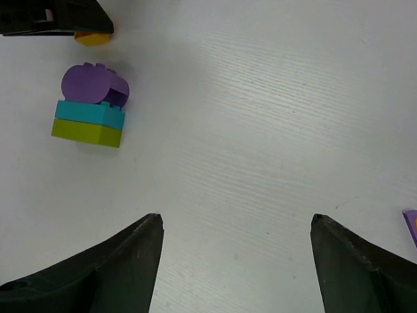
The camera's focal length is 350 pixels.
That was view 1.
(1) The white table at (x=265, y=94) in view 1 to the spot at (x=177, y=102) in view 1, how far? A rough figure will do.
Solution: 9 centimetres
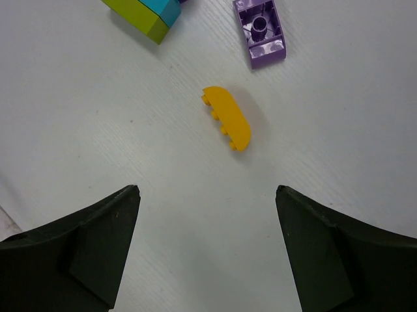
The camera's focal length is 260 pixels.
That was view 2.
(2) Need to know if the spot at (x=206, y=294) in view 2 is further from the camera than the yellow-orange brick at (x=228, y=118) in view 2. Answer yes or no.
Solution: yes
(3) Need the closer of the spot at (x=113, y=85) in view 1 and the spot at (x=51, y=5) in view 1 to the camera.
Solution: the spot at (x=51, y=5) in view 1
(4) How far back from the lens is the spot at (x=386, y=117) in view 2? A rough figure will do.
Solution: 23 centimetres
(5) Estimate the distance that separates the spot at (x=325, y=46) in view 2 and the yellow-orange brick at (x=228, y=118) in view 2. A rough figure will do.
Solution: 11 centimetres
